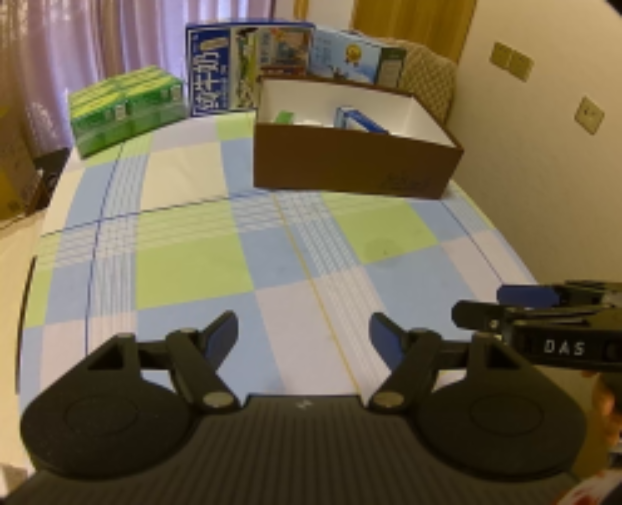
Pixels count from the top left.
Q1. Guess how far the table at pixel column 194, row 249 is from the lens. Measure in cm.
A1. 37.1

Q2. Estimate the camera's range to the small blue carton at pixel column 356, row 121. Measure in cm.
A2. 52.8

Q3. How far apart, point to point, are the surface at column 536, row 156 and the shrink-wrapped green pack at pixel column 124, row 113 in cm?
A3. 116.3

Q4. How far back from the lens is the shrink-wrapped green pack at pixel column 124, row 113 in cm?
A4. 47.1

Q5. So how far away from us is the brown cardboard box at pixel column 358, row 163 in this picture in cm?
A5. 43.2

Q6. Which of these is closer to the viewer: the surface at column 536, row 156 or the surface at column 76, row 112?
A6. surface at column 76, row 112

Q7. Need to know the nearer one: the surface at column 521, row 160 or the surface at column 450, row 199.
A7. surface at column 450, row 199

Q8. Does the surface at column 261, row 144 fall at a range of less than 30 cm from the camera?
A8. No.

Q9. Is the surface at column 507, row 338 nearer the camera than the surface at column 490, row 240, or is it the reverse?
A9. surface at column 507, row 338

